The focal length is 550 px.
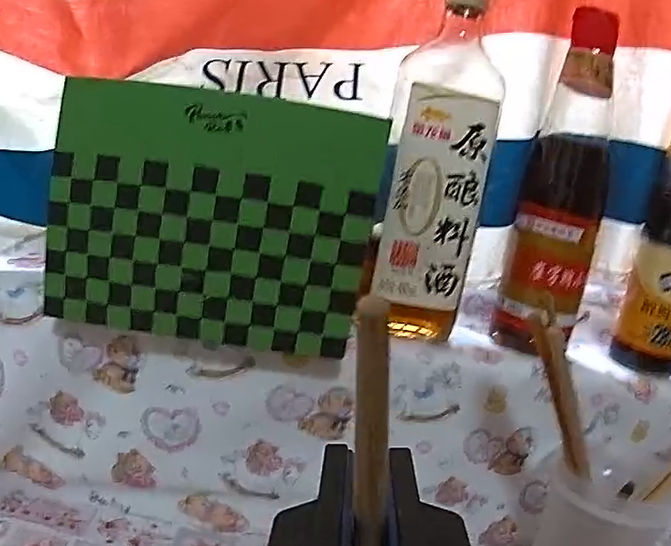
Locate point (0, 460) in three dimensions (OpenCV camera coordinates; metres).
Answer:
(-0.228, 0.120, 0.302)

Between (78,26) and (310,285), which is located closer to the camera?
(310,285)

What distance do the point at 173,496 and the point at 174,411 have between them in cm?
6.5

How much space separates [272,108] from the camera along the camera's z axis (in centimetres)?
26.0

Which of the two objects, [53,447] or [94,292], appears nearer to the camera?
[94,292]

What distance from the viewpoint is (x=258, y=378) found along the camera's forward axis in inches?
12.32

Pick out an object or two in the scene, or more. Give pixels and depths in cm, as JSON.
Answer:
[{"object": "translucent plastic cup", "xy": [593, 532], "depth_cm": 26.9}]

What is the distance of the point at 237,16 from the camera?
0.34m

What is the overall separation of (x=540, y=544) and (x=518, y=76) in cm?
31.9

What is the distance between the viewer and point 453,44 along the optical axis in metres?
0.32

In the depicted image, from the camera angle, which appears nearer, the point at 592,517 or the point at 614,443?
the point at 592,517

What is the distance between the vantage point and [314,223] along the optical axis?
276 millimetres

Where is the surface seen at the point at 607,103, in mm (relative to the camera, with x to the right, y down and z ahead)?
(190, -124, 340)

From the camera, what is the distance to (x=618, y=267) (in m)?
0.39

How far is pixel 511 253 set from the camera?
373 millimetres

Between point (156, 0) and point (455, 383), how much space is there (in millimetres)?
311

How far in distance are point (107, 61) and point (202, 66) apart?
81 millimetres

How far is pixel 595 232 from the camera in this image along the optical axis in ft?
1.14
